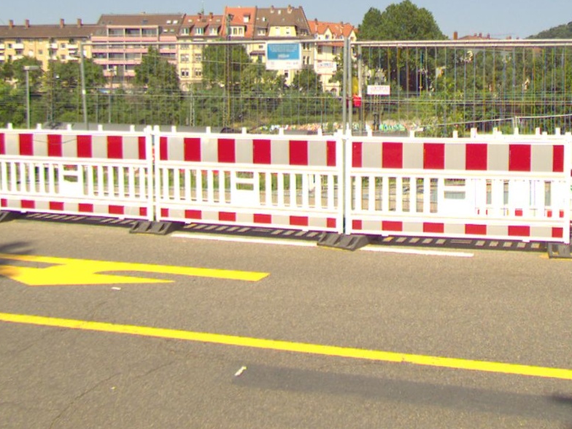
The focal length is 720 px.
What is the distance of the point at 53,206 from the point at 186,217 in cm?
169

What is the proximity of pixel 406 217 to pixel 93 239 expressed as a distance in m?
3.20

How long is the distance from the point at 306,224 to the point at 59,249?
2.39 meters

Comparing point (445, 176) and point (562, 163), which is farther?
point (445, 176)

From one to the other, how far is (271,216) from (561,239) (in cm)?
289

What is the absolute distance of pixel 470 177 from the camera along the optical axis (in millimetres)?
7125

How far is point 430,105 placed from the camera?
2747 centimetres

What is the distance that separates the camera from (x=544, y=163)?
6553 millimetres

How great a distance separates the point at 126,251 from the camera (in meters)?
7.12

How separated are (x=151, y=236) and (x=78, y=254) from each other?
0.91 metres

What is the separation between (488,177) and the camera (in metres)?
7.08

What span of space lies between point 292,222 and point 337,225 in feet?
1.55

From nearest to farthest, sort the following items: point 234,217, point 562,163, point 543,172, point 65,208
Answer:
point 562,163
point 543,172
point 234,217
point 65,208

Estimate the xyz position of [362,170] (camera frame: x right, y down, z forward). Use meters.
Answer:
(0.81, -0.44, 7.46)

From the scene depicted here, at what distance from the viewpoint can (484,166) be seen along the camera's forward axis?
6692 millimetres

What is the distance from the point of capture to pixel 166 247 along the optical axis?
7.26m

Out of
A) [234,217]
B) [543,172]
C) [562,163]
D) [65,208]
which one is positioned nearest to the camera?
[562,163]

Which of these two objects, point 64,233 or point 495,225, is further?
point 64,233

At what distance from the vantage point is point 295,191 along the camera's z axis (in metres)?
11.2

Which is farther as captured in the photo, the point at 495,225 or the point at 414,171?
the point at 414,171

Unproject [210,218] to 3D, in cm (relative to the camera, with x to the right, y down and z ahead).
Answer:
(-78, 3, 774)

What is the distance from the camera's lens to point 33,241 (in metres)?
7.59

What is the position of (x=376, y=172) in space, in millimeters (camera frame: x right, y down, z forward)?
(940, -416, 7422)
